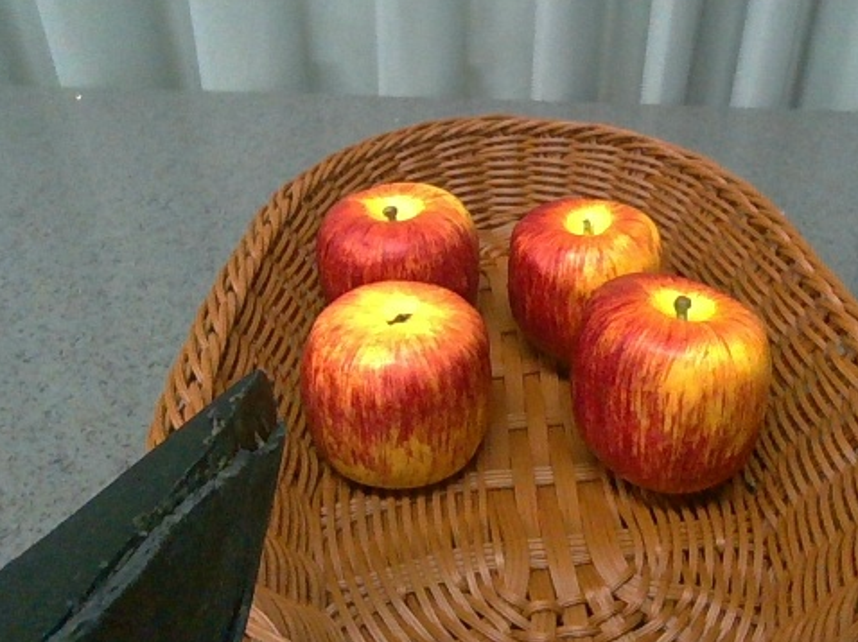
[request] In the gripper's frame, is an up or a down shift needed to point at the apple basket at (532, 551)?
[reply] down
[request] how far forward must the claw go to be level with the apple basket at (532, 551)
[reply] 7.4 cm
